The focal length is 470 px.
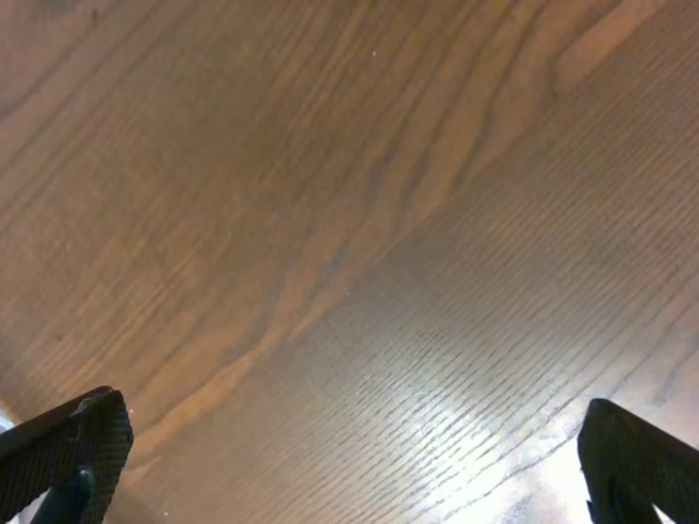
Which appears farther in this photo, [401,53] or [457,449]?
[457,449]

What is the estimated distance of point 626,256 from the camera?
269 mm

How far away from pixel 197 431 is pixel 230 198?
0.558ft

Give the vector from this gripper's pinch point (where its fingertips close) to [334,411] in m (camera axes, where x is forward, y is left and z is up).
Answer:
(0.223, 0.010, -0.066)

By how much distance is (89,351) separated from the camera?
0.343 m

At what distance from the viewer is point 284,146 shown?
11.50 inches

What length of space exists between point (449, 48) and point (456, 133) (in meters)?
0.047

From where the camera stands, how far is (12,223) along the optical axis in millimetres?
336

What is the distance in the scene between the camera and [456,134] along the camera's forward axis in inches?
10.77

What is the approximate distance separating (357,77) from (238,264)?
13.9 centimetres

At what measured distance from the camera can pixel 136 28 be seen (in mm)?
295

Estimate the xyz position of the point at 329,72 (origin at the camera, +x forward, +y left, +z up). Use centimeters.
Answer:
(27.9, 1.2, 11.3)

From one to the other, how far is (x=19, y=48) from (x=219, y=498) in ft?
1.122

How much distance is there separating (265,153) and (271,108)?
28 mm

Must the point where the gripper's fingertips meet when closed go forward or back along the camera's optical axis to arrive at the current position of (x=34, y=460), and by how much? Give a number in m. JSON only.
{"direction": "back", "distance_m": 0.021}

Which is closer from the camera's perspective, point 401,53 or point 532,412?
point 401,53

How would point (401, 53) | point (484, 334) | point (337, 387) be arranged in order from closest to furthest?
1. point (401, 53)
2. point (484, 334)
3. point (337, 387)

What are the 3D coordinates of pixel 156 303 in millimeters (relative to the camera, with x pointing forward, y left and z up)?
(327, 134, -29)

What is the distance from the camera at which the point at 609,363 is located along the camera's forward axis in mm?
281

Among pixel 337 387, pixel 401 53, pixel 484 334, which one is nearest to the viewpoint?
pixel 401 53

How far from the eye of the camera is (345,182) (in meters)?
0.290

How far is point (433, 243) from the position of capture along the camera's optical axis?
11.29 inches

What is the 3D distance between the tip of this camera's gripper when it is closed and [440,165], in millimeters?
212

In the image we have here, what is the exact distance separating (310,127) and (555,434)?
24.3cm

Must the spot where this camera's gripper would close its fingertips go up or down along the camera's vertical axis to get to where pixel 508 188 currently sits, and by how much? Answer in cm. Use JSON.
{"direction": "up", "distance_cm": 7.7}

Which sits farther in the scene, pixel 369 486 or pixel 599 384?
pixel 369 486

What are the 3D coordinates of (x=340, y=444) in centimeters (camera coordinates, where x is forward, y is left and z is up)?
(32.1, 0.6, -12.4)
